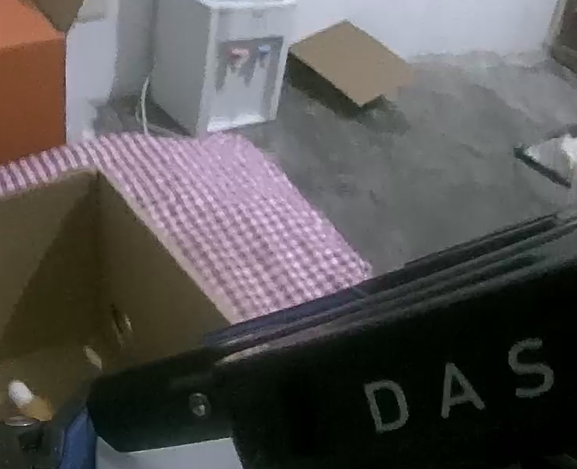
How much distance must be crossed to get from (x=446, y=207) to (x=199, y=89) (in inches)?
26.47

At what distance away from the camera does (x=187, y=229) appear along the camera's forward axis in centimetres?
41.2

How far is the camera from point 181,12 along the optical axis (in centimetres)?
129.8

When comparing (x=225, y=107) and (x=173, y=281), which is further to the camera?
(x=225, y=107)

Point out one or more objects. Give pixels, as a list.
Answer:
- water dispenser (232,6)

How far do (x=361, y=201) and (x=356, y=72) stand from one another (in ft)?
1.750

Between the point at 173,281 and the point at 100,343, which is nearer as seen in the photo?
the point at 173,281

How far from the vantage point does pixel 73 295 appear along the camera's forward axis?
304 millimetres

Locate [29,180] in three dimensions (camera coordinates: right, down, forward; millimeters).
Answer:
(-197, -43, 412)

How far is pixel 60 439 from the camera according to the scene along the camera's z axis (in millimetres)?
100

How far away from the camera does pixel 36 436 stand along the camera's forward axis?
0.099m

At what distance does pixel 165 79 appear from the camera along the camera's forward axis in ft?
4.707

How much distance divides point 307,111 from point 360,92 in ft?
0.560

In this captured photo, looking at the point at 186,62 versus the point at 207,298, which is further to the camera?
the point at 186,62

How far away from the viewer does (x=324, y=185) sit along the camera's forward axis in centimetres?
139.1

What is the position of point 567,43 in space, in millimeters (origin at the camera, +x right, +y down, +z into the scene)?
(1516, -1018, 2742)

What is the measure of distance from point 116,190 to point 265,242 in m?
0.171

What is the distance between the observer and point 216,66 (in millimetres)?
1337
